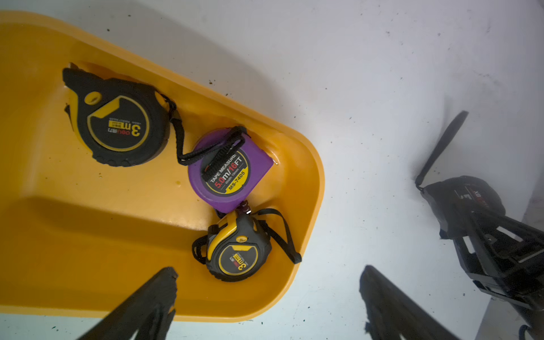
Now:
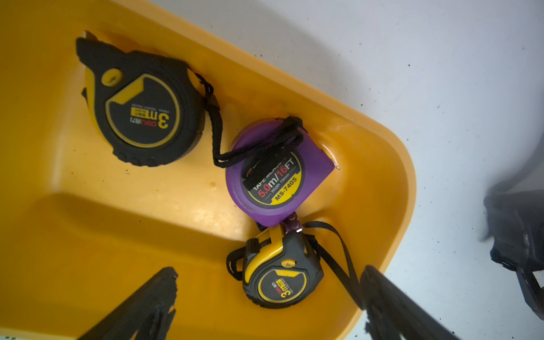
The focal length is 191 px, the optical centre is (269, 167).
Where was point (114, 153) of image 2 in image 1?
[93, 156]
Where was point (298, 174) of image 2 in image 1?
[246, 169]
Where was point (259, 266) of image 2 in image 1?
[218, 243]
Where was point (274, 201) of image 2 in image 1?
[228, 191]
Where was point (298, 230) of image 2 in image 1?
[248, 212]
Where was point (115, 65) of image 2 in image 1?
[96, 89]
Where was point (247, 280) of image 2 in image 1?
[209, 258]
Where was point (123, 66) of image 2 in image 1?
[102, 89]
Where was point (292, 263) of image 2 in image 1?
[245, 239]
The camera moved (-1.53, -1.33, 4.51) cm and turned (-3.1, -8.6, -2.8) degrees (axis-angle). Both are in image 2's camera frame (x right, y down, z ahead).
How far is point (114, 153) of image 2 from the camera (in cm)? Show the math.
Same point in image 1: (93, 156)
Lens distortion: small
With the camera's turn undone = (93, 156) rotated by (3.1, 8.6, 2.8) degrees = (140, 140)
Shift in x = 140 − 114 = 26 px
Pixels from centre = 140 − 269 = -129 px
Depth = (focal length × move right − pixels from centre × move ahead) / shift = (191 × (-1.53) − (-129) × 4.51) / 26 = (-292.23 − (-581.79)) / 26 = 289.56 / 26 = 11.1 cm
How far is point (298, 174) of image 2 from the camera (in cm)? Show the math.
Same point in image 1: (246, 169)
Lens distortion: small
With the camera's turn undone = (246, 169) rotated by (3.1, 8.6, 2.8) degrees = (275, 158)
Shift in x = 275 − 298 = -23 px
Pixels from centre = 275 − 269 = 6 px
Depth = (focal length × move right − pixels from centre × move ahead) / shift = (191 × (-1.53) − 6 × 4.51) / (-23) = (-292.23 − 27.06) / (-23) = -319.29 / (-23) = 13.9 cm
